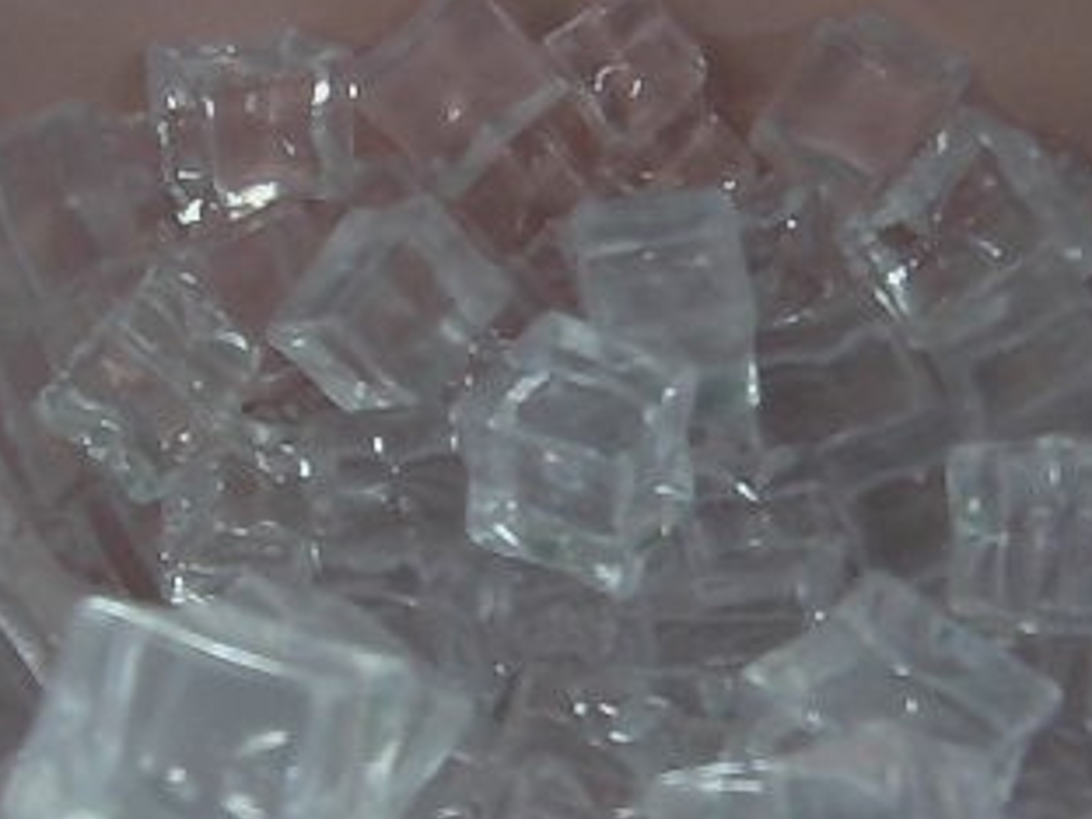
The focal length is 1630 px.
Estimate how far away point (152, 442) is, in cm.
19.6
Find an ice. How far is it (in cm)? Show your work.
Location: (579, 418)
Edge pixels: (458, 402), (688, 498)
Apparent size = √((688 − 458)² + (498 − 402)²) = 249 px
Actual size ≈ 2.9 cm
Depth = focal length × actual size ÷ apparent size = 1630 × 2.9 ÷ 249 = 19.0 cm
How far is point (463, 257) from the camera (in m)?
0.218
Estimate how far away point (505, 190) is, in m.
0.235
